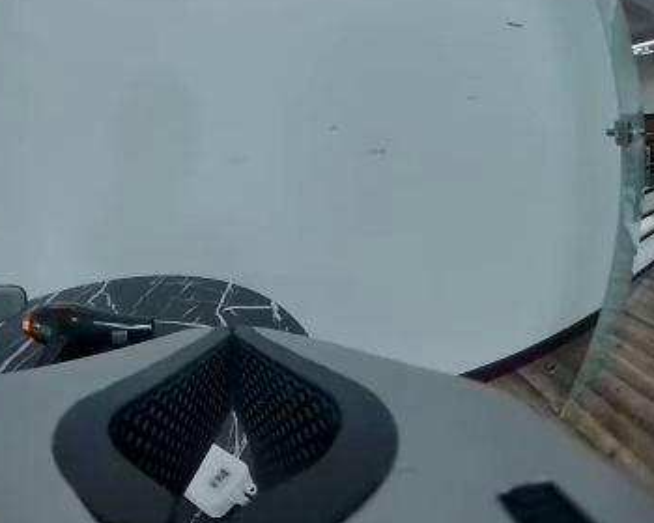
The z-distance from the camera to the spot at x=333, y=10 is 0.57 metres.
Given the spot at x=492, y=213 and the spot at x=60, y=129, the farther one from the lens is the spot at x=492, y=213.
The spot at x=232, y=56 lies at a distance from the spot at x=492, y=213 of about 0.92 metres.
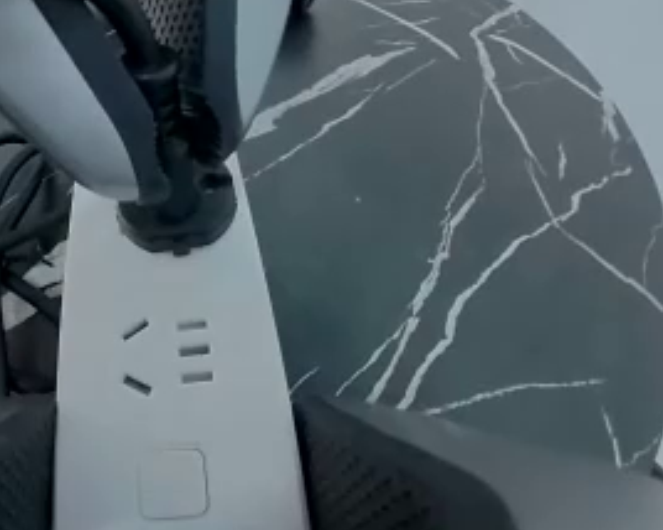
The z-distance from the camera to the spot at x=434, y=189 is 0.17 metres.
Given the spot at x=122, y=152 and the spot at x=315, y=508, the farther one from the lens is the spot at x=315, y=508.
The spot at x=426, y=221 lies at a distance from the spot at x=315, y=508 of about 0.11 metres.
